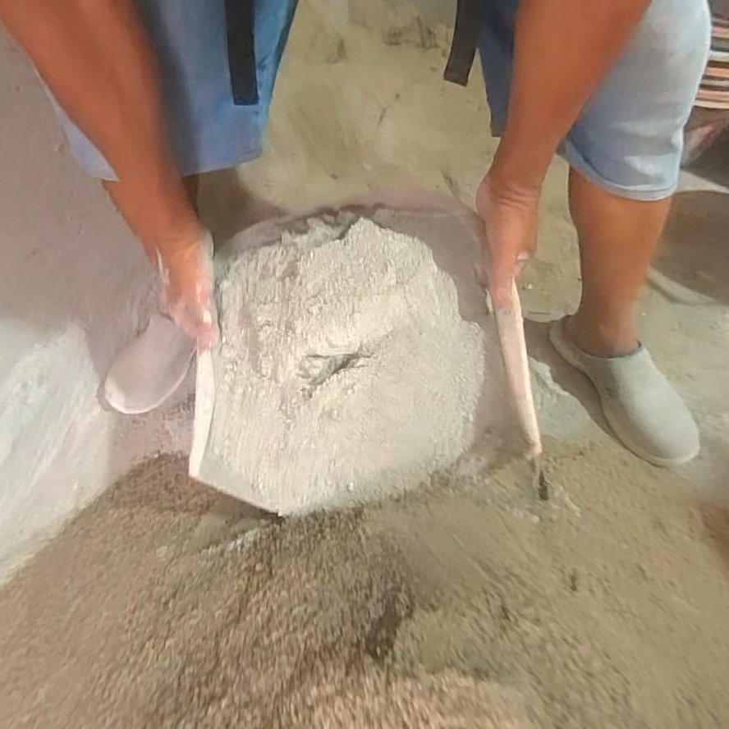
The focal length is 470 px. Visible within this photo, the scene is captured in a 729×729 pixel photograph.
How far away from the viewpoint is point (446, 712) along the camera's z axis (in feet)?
0.822

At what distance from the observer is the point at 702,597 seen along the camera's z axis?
17.44 inches

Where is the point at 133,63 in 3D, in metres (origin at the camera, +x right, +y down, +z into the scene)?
(-0.172, -0.224, 0.350)

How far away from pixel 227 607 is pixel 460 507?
0.222 meters

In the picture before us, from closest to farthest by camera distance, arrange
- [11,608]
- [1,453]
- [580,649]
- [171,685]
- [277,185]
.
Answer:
[580,649] < [171,685] < [11,608] < [1,453] < [277,185]

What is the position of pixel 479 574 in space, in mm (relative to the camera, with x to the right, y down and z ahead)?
(86, 158, 354)

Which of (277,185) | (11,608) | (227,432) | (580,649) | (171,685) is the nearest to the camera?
(580,649)

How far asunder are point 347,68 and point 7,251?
89.8 cm

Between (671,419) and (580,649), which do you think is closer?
(580,649)

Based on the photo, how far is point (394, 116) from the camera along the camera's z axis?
1.095m

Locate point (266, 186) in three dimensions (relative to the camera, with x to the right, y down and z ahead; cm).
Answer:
(-21.3, -38.6, 102.1)

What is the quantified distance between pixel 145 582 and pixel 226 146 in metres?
0.470

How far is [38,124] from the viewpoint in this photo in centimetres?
54.6

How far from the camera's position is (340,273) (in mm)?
472

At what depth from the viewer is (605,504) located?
0.495 m

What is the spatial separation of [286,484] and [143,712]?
20.0 centimetres

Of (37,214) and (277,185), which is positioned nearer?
(37,214)

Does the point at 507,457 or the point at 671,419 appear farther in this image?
the point at 671,419

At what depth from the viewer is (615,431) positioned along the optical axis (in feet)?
2.073

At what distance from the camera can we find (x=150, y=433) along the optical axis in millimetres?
678

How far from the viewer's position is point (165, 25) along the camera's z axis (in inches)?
16.18

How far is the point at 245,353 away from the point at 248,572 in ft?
0.686

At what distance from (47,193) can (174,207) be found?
25.6 cm
